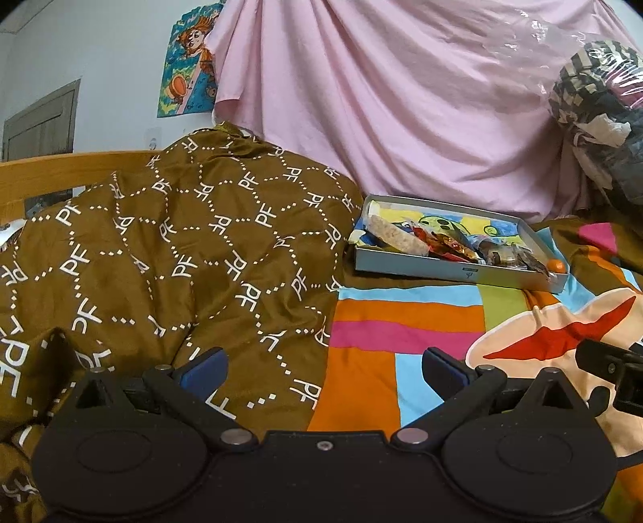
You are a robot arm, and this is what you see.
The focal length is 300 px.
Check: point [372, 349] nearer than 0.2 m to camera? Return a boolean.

False

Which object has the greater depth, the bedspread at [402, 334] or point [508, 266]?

Point [508, 266]

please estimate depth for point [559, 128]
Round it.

0.53 m

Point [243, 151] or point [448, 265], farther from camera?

Point [243, 151]

